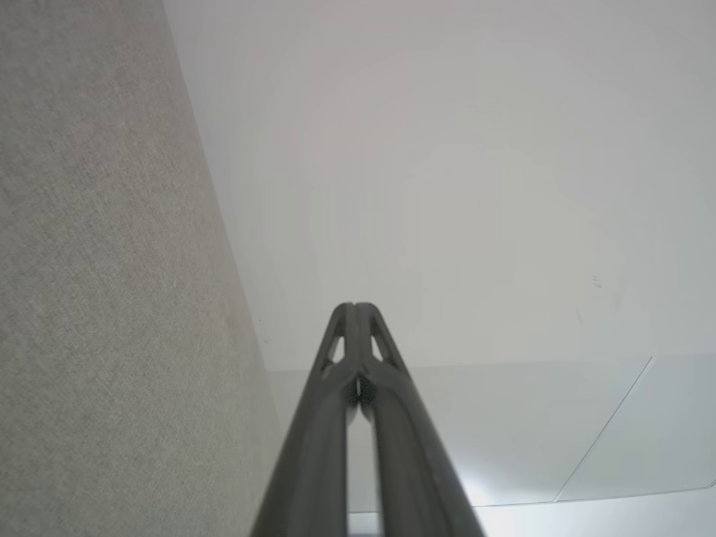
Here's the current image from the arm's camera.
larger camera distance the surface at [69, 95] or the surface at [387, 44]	The surface at [387, 44]
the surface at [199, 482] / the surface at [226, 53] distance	475 mm
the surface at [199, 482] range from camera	290 mm
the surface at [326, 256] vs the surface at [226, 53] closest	The surface at [226, 53]
